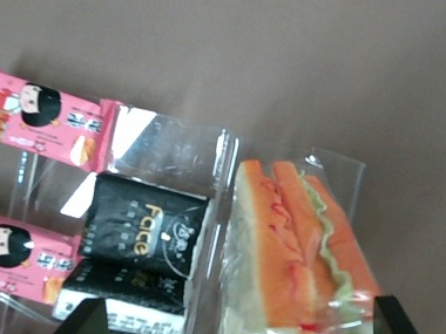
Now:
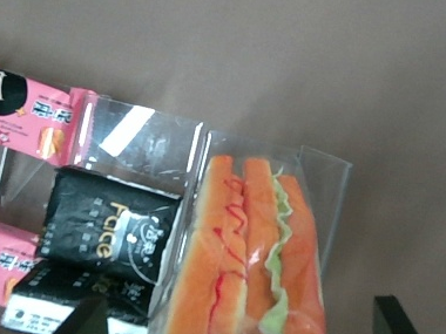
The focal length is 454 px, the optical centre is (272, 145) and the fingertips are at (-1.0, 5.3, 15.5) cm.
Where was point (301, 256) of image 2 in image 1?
[344, 244]
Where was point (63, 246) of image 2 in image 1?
[104, 245]
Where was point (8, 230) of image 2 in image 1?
[44, 232]
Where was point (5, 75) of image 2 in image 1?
[40, 89]
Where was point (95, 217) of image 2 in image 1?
[132, 218]
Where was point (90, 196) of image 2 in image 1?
[127, 199]
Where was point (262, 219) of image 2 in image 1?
[303, 215]
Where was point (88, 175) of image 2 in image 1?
[124, 180]
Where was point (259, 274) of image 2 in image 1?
[317, 262]
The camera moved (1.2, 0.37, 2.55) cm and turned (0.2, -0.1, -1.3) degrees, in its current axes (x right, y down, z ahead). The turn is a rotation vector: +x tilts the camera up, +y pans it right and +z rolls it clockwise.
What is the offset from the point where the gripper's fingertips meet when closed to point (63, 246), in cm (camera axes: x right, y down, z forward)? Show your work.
Same point in image 1: (104, 245)
Lens distortion: small
Corrected for the turn = (104, 245) rotated by (-0.2, 0.1, 1.3) degrees = (103, 243)
Shift in x = 103 - 63 = 40 px
Pixels from centre = 103 - 272 = -169 px
Depth = (focal length * move right - pixels from centre * move ahead) / shift = (454 * 1.2 - (-169) * 2.55) / 40 = (544.8 - (-430.95)) / 40 = 975.75 / 40 = 24.4 cm
Right of the camera = (x - centre x) * depth / focal length = (63 - 272) * 24.4 / 454 = -11.2 cm
Down from the camera = (y - centre y) * depth / focal length = (246 - 145) * 24.4 / 454 = 5.4 cm
From the fingertips = (right, down, depth) - fingertips = (-11.2, 5.4, 24.4) - (-1.0, 5.3, 15.5) = (-10.2, 0.1, 8.9) cm
Between the fingers? no
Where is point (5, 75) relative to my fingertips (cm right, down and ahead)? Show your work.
Same point in image 1: (40, 89)
Lens distortion: small
Corrected for the turn = (40, 89) rotated by (-0.2, 0.1, 1.3) degrees = (42, 85)
Shift in x = 42 - 5 = 37 px
Pixels from centre = 42 - 272 = -230 px
Depth = (focal length * move right - pixels from centre * move ahead) / shift = (454 * 1.2 - (-230) * 2.55) / 37 = (544.8 - (-586.5)) / 37 = 1131.3 / 37 = 30.6 cm
Right of the camera ≈ -18.3 cm
Down from the camera ≈ -4.8 cm
From the fingertips = (right, down, depth) - fingertips = (-18.3, -4.8, 30.6) - (-1.0, 5.3, 15.5) = (-17.3, -10.1, 15.1) cm
Between the fingers? no
